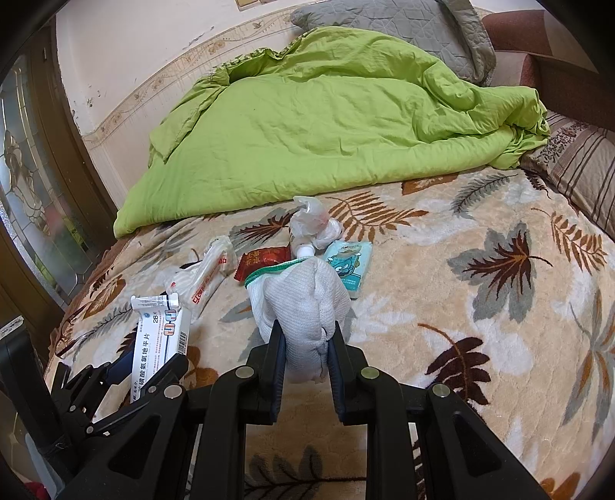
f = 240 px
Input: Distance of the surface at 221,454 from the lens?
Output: Approx. 0.041 metres
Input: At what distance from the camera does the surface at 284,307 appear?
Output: Approx. 0.102 metres
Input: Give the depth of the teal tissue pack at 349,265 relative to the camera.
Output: Approx. 0.253 metres
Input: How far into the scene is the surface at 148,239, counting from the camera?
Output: Approx. 0.565 metres
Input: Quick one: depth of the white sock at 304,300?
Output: Approx. 0.101 metres
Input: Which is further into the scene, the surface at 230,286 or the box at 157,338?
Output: The surface at 230,286
